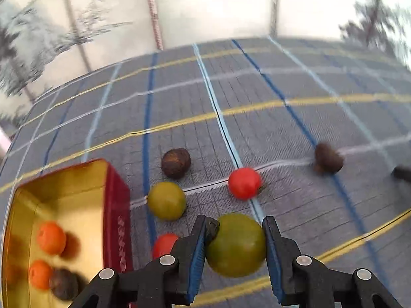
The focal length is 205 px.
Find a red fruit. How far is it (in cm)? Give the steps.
Location: (244, 183)
Edge pixels: (236, 199), (251, 168)
Apparent size = sqrt((251 - 236)**2 + (199 - 168)**2) = 34 px
Real size ~ 3.2 cm
Distance from the camera = focal length * real size / apparent size = 205 * 3.2 / 34 = 19.3 cm
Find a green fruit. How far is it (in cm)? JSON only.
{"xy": [236, 247], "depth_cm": 9.5}
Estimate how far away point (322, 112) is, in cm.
28.6
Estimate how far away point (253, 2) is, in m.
0.63
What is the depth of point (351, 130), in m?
0.26
